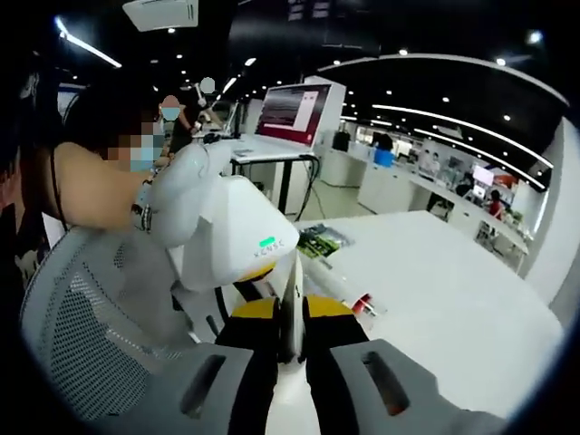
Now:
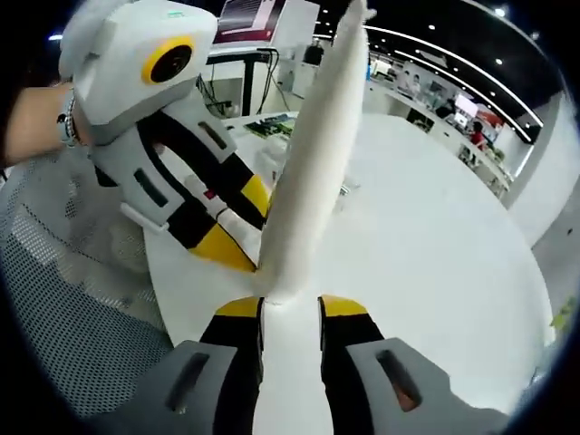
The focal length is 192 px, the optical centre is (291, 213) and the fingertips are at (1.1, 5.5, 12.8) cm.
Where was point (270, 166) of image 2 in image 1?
[312, 289]
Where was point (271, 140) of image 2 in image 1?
[315, 263]
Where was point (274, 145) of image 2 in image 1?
[317, 269]
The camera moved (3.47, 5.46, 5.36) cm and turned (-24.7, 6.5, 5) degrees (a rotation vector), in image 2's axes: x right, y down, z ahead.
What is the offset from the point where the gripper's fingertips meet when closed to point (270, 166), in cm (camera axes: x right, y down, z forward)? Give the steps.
In image 1: (312, 289)
Lens distortion: too large to triangulate
Depth by eye ≈ 26.3 cm
Right of the camera ≈ -3.0 cm
Down from the camera ≈ -6.7 cm
From the fingertips = (right, down, depth) - fingertips = (-3.0, -6.7, 26.3) - (1.1, 5.5, 12.8) = (-4.1, -12.2, 13.5) cm
Between the fingers? no
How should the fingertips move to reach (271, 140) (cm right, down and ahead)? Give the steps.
In image 1: (315, 263)
Lens distortion: too large to triangulate
Depth by eye ≈ 28.5 cm
Right of the camera ≈ -3.2 cm
Down from the camera ≈ -11.6 cm
From the fingertips = (right, down, depth) - fingertips = (-3.2, -11.6, 28.5) - (1.1, 5.5, 12.8) = (-4.3, -17.1, 15.7) cm
Between the fingers? no
